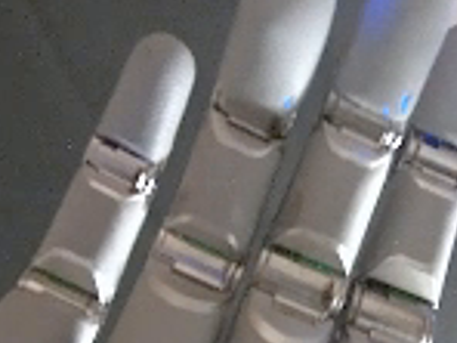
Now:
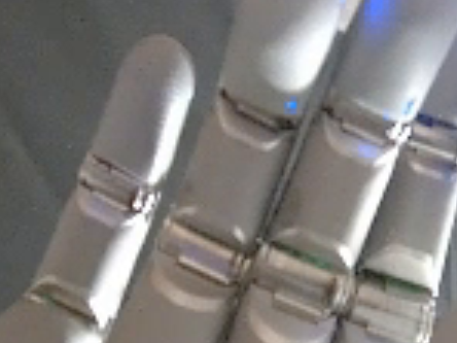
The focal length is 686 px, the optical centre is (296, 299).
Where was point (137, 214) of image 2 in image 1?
moved
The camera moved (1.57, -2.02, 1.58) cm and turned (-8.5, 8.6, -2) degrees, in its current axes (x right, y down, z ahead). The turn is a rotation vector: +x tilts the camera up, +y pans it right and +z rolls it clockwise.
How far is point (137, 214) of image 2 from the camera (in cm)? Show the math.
In image 1: it moved, so can't triangulate
Estimated depth ~ 12.8 cm
